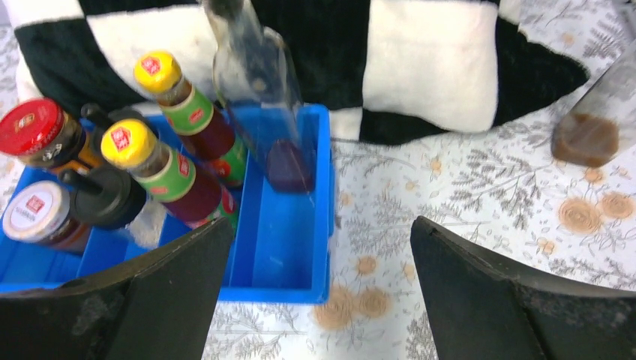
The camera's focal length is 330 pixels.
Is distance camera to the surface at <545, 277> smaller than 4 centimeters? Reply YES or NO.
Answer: NO
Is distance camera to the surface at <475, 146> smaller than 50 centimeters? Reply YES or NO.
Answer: YES
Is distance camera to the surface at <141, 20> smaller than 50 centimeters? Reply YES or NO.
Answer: YES
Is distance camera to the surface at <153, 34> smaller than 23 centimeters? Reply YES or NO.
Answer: NO
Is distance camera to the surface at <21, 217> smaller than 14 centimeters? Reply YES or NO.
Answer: NO
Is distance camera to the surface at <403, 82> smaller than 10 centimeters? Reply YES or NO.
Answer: NO
